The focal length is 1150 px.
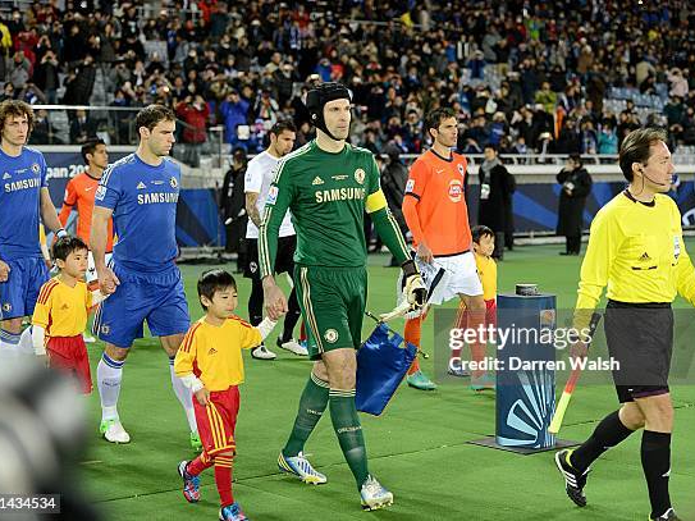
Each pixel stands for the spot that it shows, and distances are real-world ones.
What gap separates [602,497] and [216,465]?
7.05ft

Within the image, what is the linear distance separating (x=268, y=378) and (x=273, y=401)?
995 mm

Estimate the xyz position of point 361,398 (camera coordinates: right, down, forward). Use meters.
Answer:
(0.08, 0.79, 6.52)

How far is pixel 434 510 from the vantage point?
6.09m

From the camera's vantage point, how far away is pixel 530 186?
25.3m

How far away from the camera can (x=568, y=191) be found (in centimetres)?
2333

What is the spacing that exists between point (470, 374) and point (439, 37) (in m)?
23.4

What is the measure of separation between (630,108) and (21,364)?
30.4 meters

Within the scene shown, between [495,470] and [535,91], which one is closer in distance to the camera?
[495,470]

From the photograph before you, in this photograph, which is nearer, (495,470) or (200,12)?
(495,470)

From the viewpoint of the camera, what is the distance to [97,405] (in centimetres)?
891

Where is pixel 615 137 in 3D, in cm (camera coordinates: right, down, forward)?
(688, -316, 2938)

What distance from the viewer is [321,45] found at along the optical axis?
28652 mm

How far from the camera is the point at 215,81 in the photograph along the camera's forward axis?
23.6 m

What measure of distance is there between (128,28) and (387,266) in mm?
8924

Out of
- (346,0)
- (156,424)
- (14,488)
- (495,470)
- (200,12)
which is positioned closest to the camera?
(14,488)

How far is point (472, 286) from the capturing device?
9401mm

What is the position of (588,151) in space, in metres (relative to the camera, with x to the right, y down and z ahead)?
(6.01, -2.72, 28.53)

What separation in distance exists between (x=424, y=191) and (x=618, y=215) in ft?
12.9

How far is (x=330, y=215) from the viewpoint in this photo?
629 centimetres

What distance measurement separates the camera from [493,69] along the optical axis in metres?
33.2

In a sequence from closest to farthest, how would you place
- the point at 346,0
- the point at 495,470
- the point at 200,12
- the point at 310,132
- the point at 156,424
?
the point at 495,470 < the point at 156,424 < the point at 310,132 < the point at 200,12 < the point at 346,0

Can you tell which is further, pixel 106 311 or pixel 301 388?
pixel 301 388
